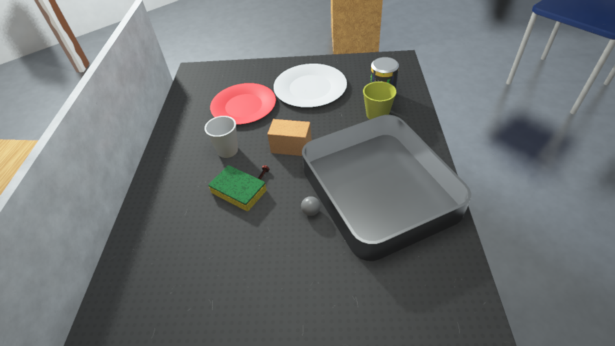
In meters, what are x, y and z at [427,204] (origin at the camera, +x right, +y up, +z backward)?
(0.268, -0.071, -0.857)

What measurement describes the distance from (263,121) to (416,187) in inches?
18.22

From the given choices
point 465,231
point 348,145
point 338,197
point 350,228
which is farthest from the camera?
point 348,145

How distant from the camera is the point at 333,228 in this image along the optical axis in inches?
32.88

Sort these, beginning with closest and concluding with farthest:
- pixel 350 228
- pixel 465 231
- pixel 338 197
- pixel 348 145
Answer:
pixel 350 228
pixel 465 231
pixel 338 197
pixel 348 145

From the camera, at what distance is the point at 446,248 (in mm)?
785

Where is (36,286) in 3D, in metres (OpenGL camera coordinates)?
(-0.503, -0.211, -0.716)

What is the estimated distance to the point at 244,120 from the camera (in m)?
1.082

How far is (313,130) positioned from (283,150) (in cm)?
11.9

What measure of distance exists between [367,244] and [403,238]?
0.258ft

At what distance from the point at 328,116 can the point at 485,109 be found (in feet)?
4.694

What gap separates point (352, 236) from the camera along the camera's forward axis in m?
0.753

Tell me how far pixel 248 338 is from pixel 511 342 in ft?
1.490

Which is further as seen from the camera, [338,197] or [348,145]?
[348,145]

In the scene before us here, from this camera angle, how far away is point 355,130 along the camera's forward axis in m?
0.965

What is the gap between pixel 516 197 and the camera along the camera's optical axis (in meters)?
1.736

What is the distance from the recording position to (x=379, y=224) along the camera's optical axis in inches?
32.67

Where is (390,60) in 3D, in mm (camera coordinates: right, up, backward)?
(228, 312, -1063)

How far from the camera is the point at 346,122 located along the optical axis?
1.066 m

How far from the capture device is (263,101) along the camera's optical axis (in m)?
1.146

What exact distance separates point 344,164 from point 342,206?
0.130 meters

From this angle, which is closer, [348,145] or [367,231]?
[367,231]
